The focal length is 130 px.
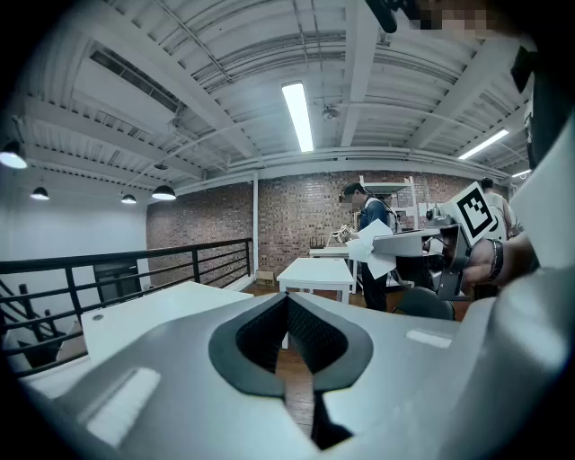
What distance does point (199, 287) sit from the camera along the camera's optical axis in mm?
828

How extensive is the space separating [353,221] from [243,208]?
2.607 metres

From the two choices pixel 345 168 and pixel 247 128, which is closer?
pixel 247 128

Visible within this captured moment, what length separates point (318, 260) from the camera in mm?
1695

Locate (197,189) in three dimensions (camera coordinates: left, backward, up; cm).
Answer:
(286.1, -372.3, 119.8)

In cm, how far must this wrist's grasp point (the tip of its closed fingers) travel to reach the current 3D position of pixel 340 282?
100.2

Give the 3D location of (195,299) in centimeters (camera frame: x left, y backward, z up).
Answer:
(55.4, -66.2, -43.3)

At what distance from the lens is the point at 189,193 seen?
3839 mm

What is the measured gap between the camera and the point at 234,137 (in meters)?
2.041

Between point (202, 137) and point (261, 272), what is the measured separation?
2.712m

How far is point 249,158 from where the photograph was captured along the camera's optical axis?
8.968ft

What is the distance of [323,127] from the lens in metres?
2.187

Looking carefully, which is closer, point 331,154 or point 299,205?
point 331,154

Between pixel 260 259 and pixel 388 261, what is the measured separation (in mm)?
3180

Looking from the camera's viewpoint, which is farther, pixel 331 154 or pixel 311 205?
pixel 311 205

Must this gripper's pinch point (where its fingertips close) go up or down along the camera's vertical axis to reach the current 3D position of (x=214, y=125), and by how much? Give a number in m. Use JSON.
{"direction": "up", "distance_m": 1.575}

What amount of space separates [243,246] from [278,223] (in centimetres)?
108.5

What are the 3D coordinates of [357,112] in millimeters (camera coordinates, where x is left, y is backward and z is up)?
(-925, -1390, 1544)

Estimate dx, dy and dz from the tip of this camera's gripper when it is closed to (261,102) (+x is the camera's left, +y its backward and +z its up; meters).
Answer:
(0.403, -1.479, 1.913)

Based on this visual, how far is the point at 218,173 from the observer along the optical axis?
357.0 cm

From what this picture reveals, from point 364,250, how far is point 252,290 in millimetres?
2712

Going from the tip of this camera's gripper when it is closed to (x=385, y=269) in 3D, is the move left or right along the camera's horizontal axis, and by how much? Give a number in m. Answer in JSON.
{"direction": "right", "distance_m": 0.138}

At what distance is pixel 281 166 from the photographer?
3.066m

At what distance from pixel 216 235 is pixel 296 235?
2.226m

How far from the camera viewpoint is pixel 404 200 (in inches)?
93.05

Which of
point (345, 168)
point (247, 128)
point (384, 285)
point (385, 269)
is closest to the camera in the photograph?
point (385, 269)

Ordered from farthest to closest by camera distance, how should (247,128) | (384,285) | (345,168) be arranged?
(345,168), (247,128), (384,285)
